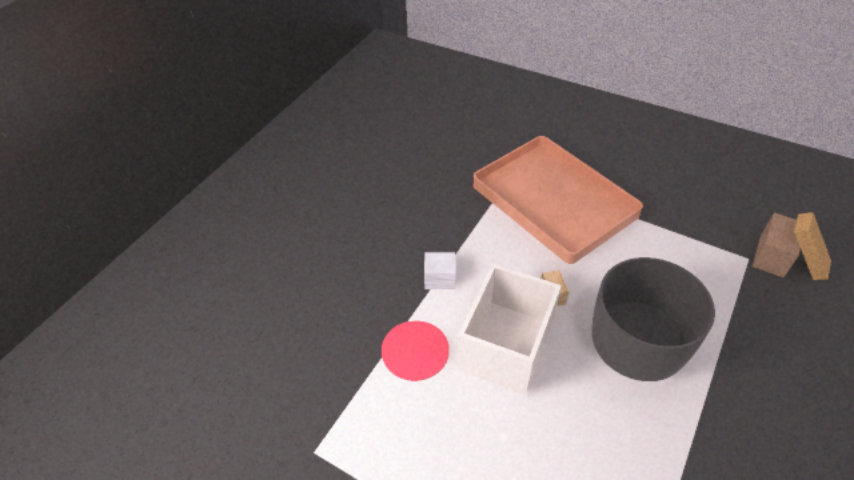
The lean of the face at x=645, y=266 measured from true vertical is 2 degrees.
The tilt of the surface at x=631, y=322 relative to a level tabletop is 0 degrees.
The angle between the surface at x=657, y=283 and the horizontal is 87 degrees.
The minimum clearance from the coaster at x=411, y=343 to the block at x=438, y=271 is 2.5 in.
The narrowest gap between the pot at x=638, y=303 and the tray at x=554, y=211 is 3.6 in.
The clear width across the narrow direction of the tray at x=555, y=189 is 6.8 in.
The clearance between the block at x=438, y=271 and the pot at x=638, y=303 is 8.3 in.
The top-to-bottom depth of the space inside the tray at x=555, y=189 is 0.9 in.
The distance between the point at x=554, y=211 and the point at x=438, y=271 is 10.3 in.
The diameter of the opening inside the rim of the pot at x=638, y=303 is 5.6 in.
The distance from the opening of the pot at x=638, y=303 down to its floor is 3.7 in.
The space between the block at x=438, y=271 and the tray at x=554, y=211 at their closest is 5.8 in.
